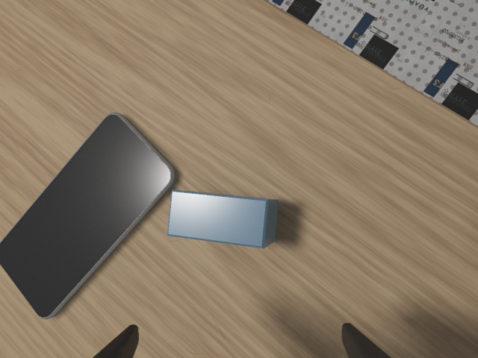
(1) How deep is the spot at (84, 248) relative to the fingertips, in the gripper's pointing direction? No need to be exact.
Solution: 0.11 m
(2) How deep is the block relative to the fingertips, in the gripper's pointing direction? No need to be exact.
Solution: 0.06 m
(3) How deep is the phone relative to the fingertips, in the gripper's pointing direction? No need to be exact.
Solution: 0.11 m
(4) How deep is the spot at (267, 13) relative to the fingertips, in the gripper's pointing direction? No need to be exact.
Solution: 0.12 m
